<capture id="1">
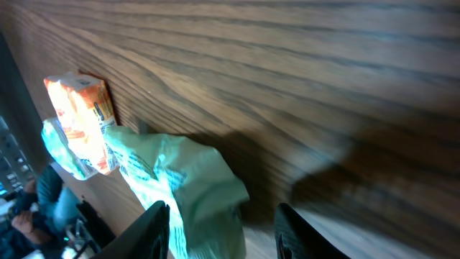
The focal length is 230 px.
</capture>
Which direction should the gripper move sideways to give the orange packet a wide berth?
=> right
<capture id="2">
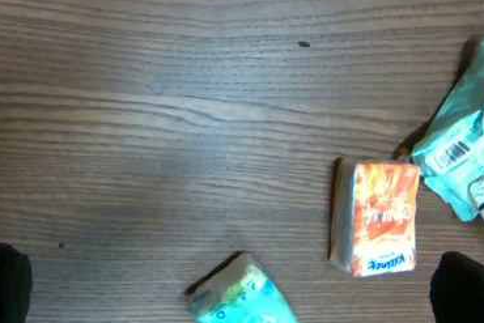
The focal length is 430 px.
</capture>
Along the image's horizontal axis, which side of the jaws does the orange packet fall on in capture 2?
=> right
